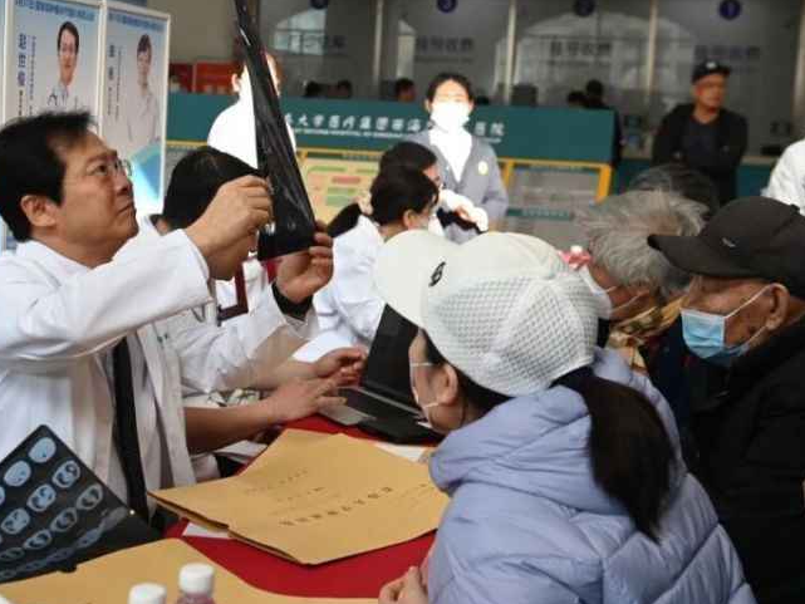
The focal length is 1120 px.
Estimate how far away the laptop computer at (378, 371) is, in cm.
268.9
